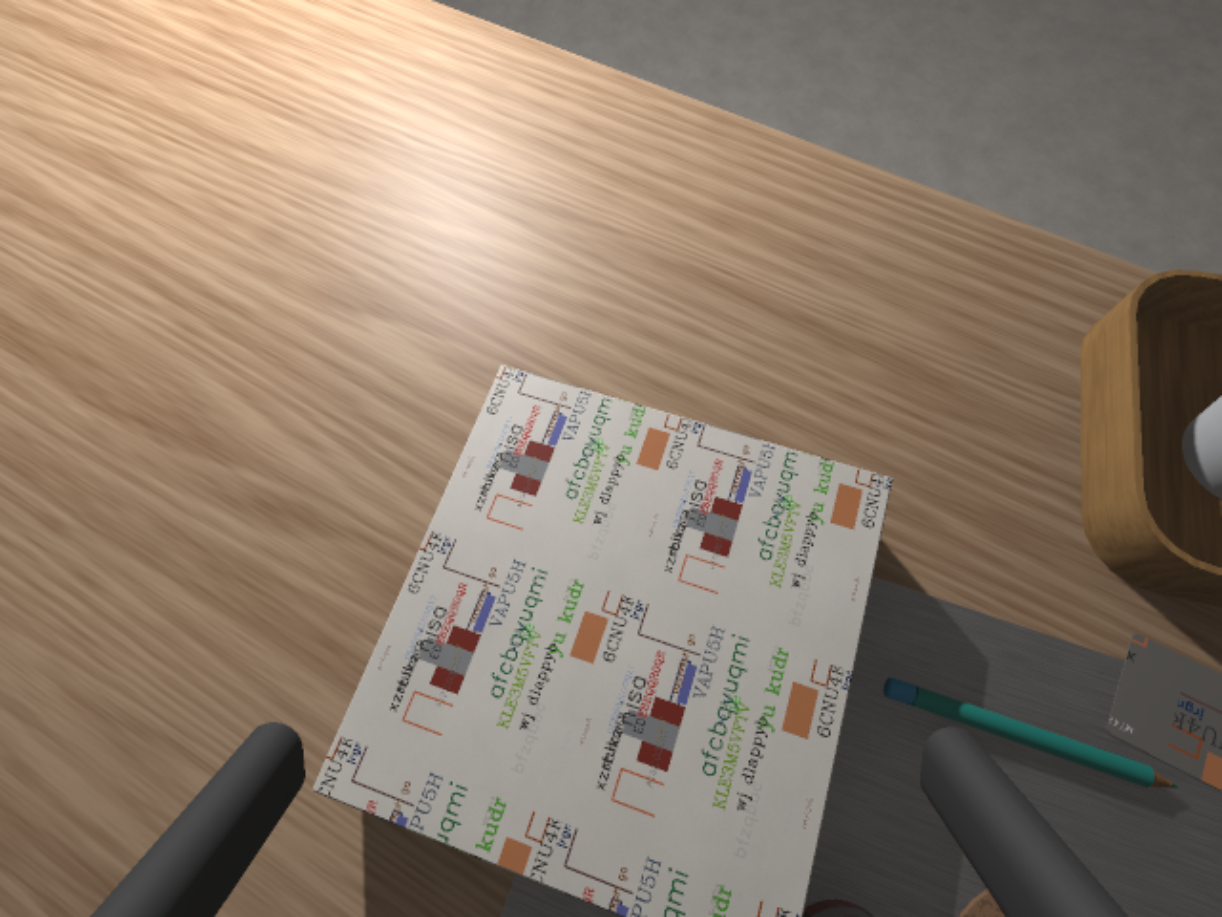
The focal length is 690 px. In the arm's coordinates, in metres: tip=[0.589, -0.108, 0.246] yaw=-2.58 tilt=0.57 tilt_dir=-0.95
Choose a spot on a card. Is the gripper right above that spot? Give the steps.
Card: pixel (1171, 709)
Going straight down, the gripper lands at: (628, 738)
Error right in the picture ≈ 0.265 m
Error up in the picture ≈ 0.015 m
Picture right, in the arm's axes = (cos(yaw), sin(yaw)) = (cos(-2.58), sin(-2.58)) = (-0.846, -0.533)
Picture up, in the arm's axes = (-sin(yaw), cos(yaw)) = (0.533, -0.846)
Move = error right × picture right + error up × picture up = 0.265 × (-0.846, -0.533) + 0.015 × (0.533, -0.846) = (-0.216, -0.154) m
Target = tip + move = (0.589, -0.108) + (-0.216, -0.154) = (0.373, -0.262) m
Distance to move = √((-0.216)² + (-0.154)²) = 0.265 m
Lined up (within 0.02 m)? 0.265 ≥ 0.02, so no
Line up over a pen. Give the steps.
Pen: pixel (1026, 734)
Going straight down, the gripper lands at: (628, 738)
Error right in the picture ≈ 0.189 m
Error up in the picture ≈ 0.003 m
Picture right, in the arm's axes = (cos(yaw), sin(yaw)) = (cos(-2.58), sin(-2.58)) = (-0.846, -0.533)
Picture up, in the arm's axes = (-sin(yaw), cos(yaw)) = (0.533, -0.846)
Move = error right × picture right + error up × picture up = 0.189 × (-0.846, -0.533) + 0.003 × (0.533, -0.846) = (-0.158, -0.103) m
Target = tip + move = (0.589, -0.108) + (-0.158, -0.103) = (0.431, -0.211) m
Distance to move = √((-0.158)² + (-0.103)²) = 0.189 m
Lined up to begin with (within 0.02 m)? 0.189 ≥ 0.02, so no
